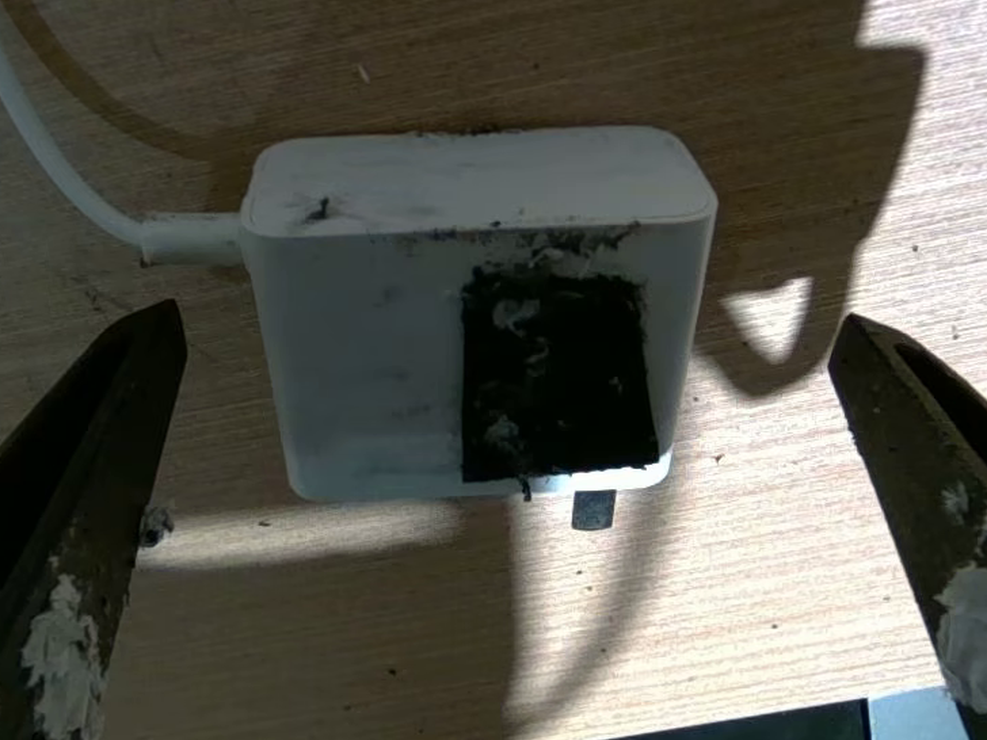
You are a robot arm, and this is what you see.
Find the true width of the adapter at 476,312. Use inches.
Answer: Roughly 2.1 inches
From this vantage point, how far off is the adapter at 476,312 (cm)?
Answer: Roughly 10.8 centimeters
